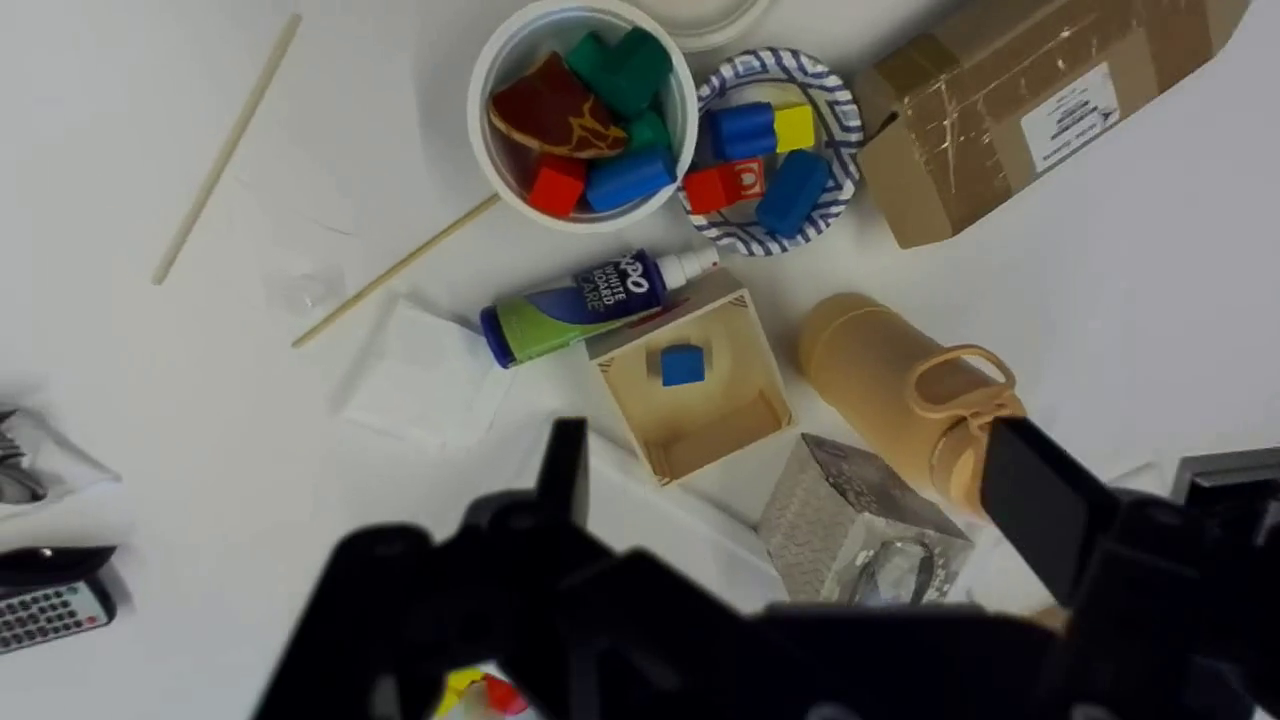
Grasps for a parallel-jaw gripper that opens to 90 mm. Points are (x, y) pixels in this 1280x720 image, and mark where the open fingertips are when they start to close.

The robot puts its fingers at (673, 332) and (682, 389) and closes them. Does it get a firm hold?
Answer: Yes

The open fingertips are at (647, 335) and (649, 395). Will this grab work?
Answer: No

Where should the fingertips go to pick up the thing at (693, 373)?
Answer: [[647, 365], [711, 357]]

